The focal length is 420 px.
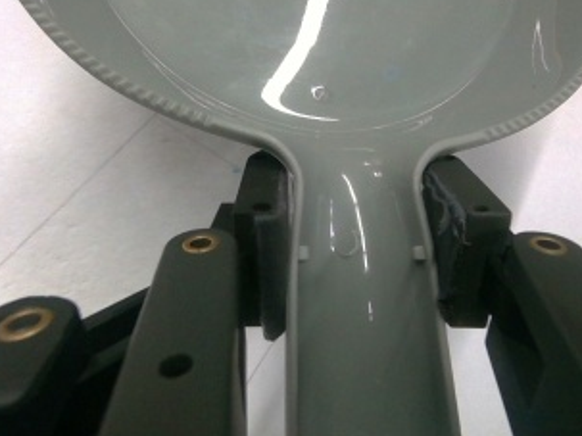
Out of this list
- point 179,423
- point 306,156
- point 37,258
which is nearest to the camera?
point 179,423

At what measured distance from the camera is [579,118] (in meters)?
0.192

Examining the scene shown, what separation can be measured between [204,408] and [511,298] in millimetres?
53

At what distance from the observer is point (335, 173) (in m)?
0.095

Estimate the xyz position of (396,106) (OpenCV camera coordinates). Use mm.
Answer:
(29, -31, 114)

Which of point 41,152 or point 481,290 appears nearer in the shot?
point 481,290

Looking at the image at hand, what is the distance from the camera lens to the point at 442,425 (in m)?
0.072

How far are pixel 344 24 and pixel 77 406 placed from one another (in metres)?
0.113

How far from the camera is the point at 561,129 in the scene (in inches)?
7.41

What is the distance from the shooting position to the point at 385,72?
117 millimetres

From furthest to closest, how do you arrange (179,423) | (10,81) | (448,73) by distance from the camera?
(10,81) > (448,73) > (179,423)

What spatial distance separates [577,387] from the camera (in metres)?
0.048

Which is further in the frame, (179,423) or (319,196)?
(319,196)

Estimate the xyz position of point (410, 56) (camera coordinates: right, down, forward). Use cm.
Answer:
(3.5, -4.7, 11.9)

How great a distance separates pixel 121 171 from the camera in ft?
0.550

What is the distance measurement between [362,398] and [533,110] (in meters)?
0.078

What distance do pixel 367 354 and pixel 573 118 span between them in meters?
0.182

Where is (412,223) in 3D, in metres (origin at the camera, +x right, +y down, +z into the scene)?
(0.026, 0.001, 0.088)

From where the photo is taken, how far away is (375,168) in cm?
9.5

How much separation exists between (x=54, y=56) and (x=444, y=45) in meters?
0.162

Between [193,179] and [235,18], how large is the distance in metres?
0.069

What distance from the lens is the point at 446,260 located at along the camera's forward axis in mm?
79

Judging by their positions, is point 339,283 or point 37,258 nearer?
point 339,283
